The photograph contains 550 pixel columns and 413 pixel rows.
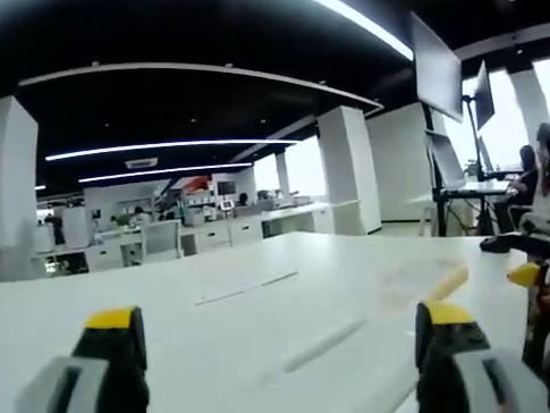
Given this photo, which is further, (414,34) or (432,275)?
(414,34)

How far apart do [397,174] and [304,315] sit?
508.7 cm

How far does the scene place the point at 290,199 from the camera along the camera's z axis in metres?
6.17

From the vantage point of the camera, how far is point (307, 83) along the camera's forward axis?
10.455 ft

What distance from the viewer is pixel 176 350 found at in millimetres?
309

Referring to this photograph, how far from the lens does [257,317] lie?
0.41 m

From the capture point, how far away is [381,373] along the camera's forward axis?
8.00 inches

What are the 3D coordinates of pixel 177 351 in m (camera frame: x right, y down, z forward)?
(-0.154, 0.229, 0.305)

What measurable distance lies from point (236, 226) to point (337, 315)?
2316 millimetres

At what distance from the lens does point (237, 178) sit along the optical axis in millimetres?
5994

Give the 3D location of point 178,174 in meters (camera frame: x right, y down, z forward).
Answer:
(-2.468, -0.815, 5.739)

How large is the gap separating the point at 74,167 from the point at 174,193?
8.863ft

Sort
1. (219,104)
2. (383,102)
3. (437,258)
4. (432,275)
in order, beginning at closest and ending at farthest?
(432,275) → (437,258) → (219,104) → (383,102)

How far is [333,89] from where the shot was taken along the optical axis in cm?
345.2

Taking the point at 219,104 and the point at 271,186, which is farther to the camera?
the point at 271,186

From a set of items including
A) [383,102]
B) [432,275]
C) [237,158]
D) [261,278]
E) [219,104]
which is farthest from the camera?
[237,158]

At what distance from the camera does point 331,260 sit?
2.336 ft

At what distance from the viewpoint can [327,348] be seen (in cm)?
28.3

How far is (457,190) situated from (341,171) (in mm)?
3896

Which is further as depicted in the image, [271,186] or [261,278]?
[271,186]

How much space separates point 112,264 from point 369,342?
2.33 meters

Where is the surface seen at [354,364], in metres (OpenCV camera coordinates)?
(0.096, 0.195, 0.234)

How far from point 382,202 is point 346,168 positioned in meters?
1.44
